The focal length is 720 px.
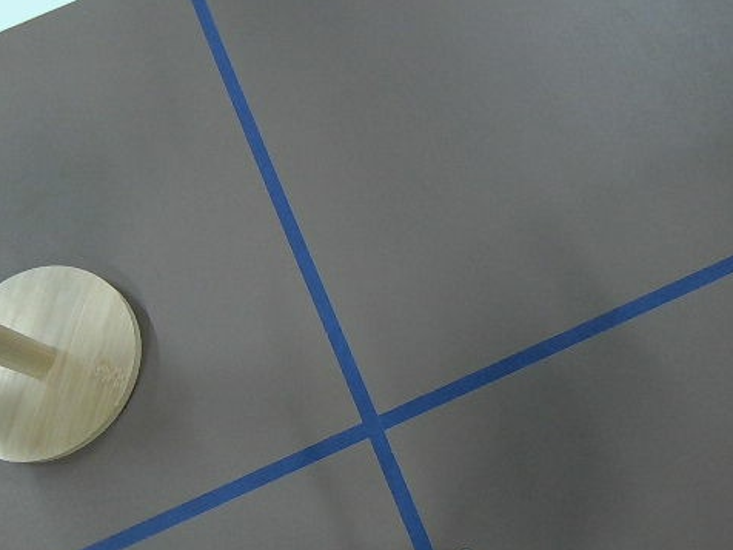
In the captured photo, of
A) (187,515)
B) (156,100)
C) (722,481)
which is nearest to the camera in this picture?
(722,481)

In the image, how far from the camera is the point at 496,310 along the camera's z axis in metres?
0.45

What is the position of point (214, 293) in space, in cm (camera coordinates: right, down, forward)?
(-10.0, 1.2, 48.1)

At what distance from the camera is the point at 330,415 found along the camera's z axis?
1.451 ft

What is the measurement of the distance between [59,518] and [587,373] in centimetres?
33.4

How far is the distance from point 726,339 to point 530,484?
0.15 metres

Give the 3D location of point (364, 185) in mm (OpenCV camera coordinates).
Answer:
(-1, -61, 491)

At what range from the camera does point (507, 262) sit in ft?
1.50

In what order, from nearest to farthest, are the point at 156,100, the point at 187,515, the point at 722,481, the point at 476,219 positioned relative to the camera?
the point at 722,481 → the point at 187,515 → the point at 476,219 → the point at 156,100

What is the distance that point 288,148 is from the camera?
509mm

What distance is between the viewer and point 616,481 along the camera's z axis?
0.41m

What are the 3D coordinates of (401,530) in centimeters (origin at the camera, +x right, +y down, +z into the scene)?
(2.0, 14.9, 41.4)

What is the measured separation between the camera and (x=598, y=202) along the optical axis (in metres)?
0.46

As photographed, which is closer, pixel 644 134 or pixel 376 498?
pixel 376 498

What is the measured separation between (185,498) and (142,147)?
0.811 feet

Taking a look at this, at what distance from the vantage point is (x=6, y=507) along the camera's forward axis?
1.485ft

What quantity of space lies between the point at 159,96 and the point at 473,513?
0.37 metres

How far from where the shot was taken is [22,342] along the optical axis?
0.44 meters

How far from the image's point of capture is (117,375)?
459mm

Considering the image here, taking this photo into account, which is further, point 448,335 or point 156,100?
point 156,100

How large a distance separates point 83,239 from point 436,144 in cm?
25.1

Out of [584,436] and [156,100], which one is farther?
[156,100]

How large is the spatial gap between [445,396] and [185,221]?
0.21 m
